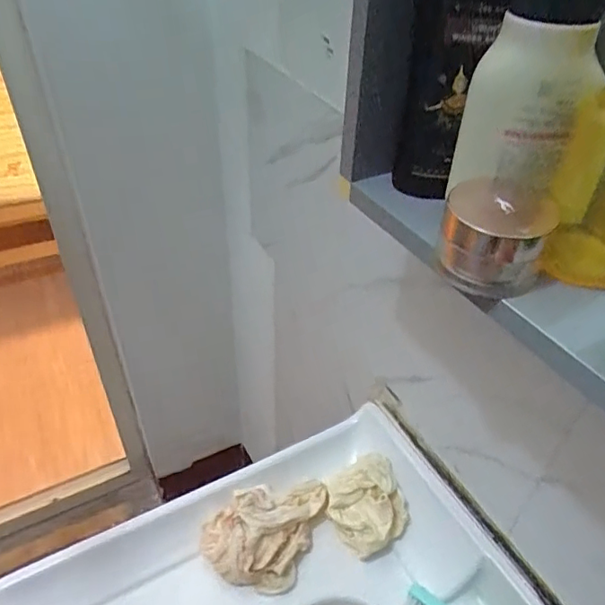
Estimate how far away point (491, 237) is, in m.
0.28
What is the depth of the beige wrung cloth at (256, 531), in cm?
55.1
